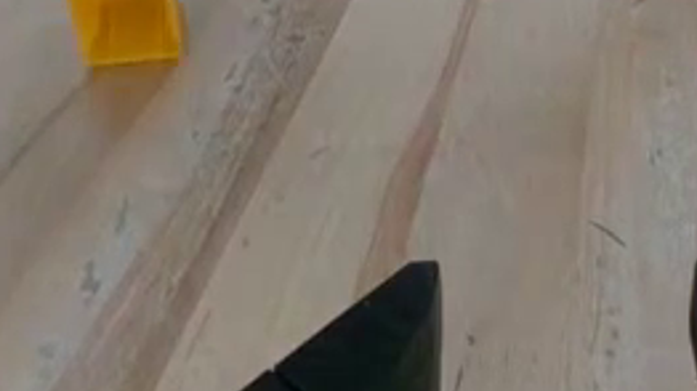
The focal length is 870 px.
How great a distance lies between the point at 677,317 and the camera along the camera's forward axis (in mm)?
220

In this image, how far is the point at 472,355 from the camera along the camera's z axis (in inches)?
8.48

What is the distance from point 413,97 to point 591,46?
0.239ft

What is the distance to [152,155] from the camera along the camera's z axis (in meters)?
0.271

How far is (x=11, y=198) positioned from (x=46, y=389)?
0.068 m

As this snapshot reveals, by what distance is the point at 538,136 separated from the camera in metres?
0.271

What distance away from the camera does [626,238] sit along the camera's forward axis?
9.43 inches

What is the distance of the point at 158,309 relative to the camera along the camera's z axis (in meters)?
0.230

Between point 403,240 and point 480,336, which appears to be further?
point 403,240

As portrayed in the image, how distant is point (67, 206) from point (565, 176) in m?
0.144

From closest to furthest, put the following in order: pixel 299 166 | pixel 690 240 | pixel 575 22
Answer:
pixel 690 240, pixel 299 166, pixel 575 22

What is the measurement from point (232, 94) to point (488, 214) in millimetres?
96

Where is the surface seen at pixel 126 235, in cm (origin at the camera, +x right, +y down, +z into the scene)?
(-5.9, 1.0, 24.9)

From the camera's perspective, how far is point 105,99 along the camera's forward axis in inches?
11.41

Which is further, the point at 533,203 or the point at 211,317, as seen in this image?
the point at 533,203

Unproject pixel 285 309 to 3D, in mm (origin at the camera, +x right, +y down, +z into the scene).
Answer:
(-15, 29, 228)

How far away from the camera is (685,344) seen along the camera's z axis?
8.41 inches

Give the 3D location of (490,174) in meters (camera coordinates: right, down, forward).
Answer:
(0.044, -0.007, 0.260)

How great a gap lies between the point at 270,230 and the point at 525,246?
0.072 metres

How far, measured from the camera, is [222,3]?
12.93 inches

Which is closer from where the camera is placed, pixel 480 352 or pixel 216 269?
pixel 480 352

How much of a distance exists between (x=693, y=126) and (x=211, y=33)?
171 millimetres

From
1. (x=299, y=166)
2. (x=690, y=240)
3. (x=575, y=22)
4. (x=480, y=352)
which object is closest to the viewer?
(x=480, y=352)
